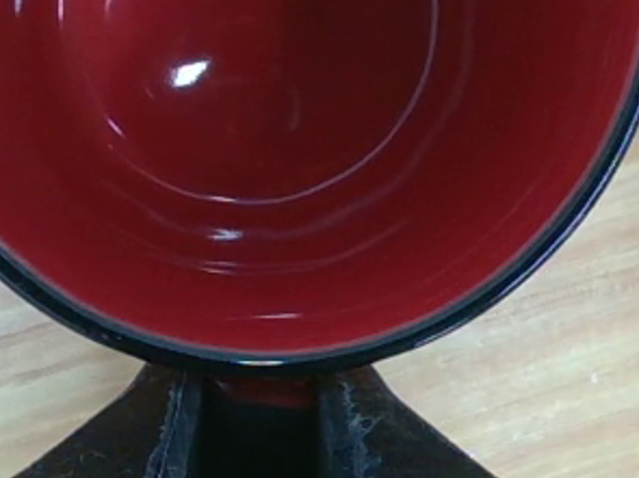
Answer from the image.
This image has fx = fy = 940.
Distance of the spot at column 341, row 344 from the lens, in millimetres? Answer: 109 millimetres
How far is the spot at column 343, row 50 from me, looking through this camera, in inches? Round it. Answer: 6 inches
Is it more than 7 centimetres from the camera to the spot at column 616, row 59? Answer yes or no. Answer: yes
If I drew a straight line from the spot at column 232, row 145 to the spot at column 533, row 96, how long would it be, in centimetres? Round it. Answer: 5 centimetres
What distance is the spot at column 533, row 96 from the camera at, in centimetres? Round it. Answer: 12 centimetres
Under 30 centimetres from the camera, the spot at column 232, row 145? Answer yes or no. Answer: yes
